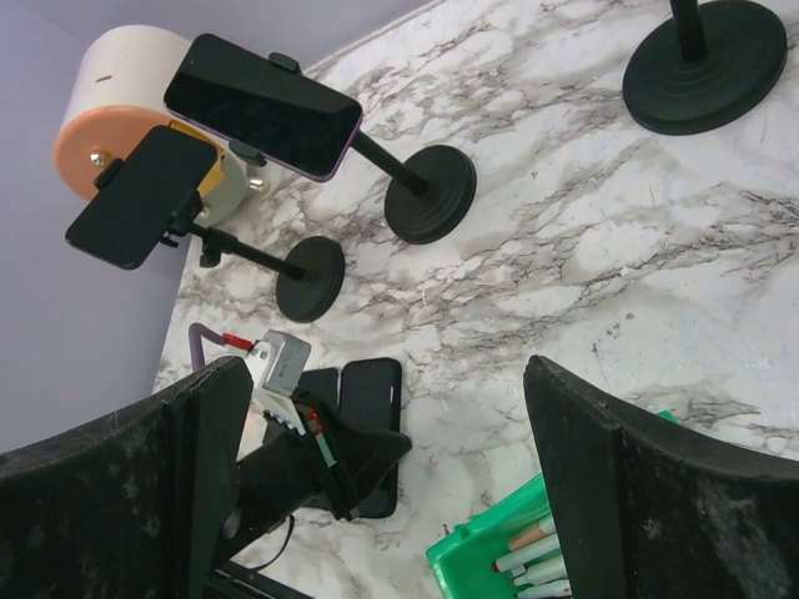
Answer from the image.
If the phone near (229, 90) were knocked straight sideways toward the farther of the photo's left and right edges, which edge would it head for, right or left?
1. left
2. right
Answer:
2
Would shifting the gripper slightly leftward, as seen by the camera, bring it nearer to the phone?
1. yes
2. no
Answer:
1
